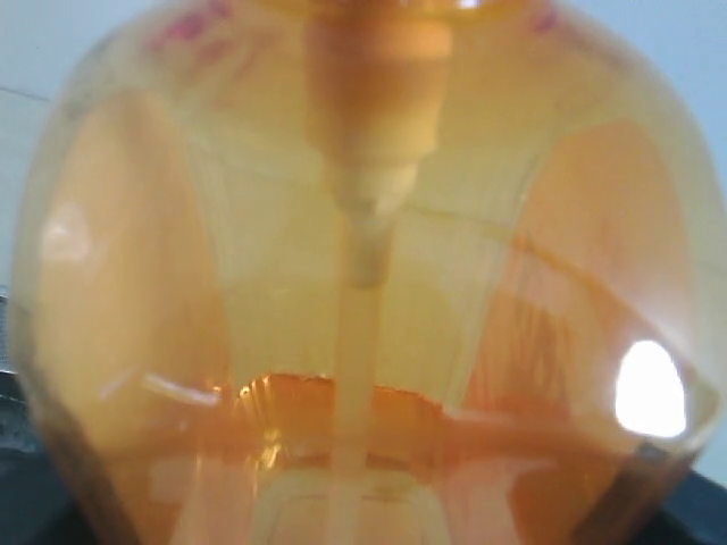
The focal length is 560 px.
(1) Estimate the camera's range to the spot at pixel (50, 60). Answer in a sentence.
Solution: In this image, the depth of the spot at pixel (50, 60) is roughly 394 mm.
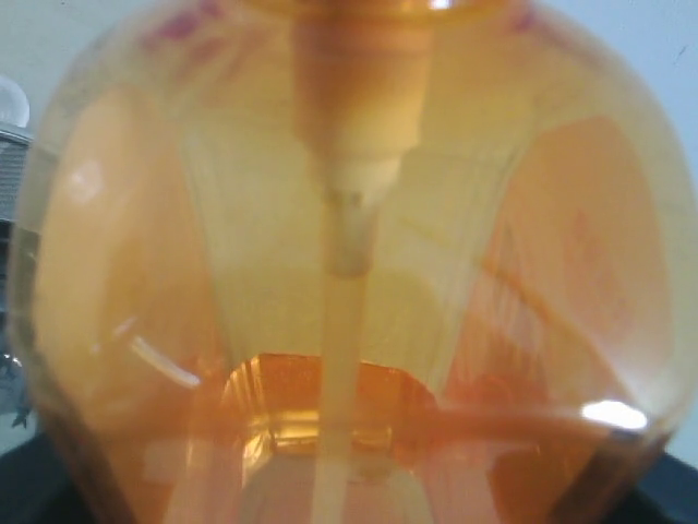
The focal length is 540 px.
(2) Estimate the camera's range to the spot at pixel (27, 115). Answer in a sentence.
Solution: In this image, the depth of the spot at pixel (27, 115) is roughly 295 mm.
